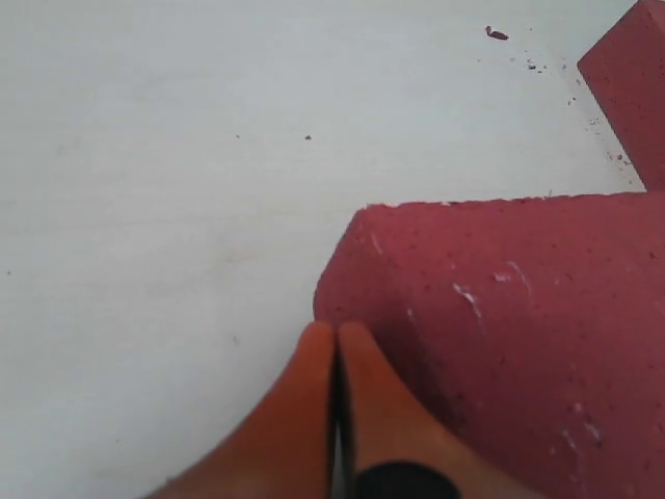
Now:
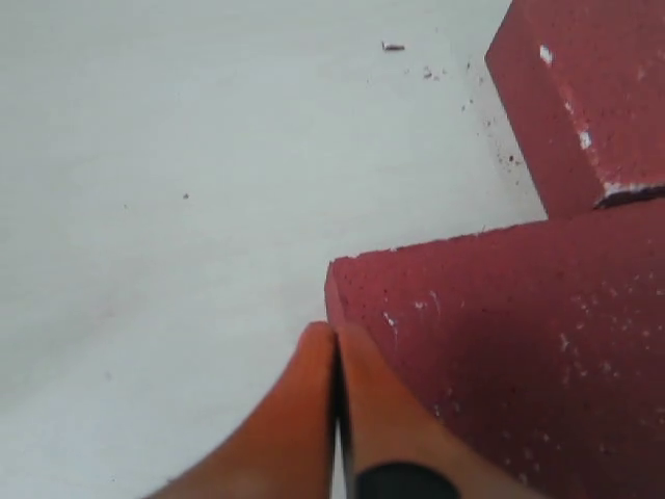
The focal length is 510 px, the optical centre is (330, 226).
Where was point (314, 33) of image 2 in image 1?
[422, 3]
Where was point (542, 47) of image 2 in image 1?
out of view
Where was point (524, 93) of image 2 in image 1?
[640, 93]
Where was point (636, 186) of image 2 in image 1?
out of view
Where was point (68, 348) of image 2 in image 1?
[184, 289]
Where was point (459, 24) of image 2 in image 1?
[549, 29]
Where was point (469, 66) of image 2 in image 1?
[565, 67]
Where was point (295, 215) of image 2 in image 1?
[429, 176]
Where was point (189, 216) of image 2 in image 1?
[317, 156]
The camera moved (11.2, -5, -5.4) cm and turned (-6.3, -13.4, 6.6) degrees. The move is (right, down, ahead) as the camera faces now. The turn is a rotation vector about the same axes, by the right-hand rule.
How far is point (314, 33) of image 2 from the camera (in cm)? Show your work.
In image 1: (422, 3)
Lens distortion: small
With the camera's turn undone = (422, 3) rotated by (6.3, 13.4, -6.6) degrees = (529, -104)
Parallax in x = 529 - 314 = 215 px
Pixels from centre = 529 - 330 = 199 px
Depth = (focal length × move right - pixels from centre × move ahead) / parallax = (510 × 11.2 - 199 × (-5.4)) / 215 = (5712 - (-1074.6)) / 215 = 6786.6 / 215 = 31.6 cm
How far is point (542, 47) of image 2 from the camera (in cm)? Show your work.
In image 1: out of view, so can't triangulate
Estimated depth ≈ 26.6 cm
